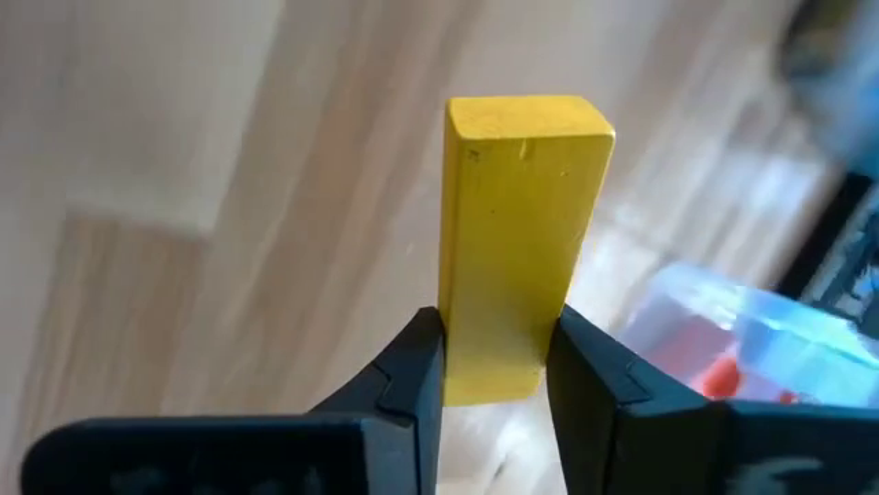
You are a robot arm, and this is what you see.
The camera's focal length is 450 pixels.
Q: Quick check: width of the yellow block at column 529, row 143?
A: For the yellow block at column 529, row 143, the width is 2.5 cm.
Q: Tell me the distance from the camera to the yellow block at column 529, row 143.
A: As far as I can tell, the yellow block at column 529, row 143 is 6.6 cm from the camera.
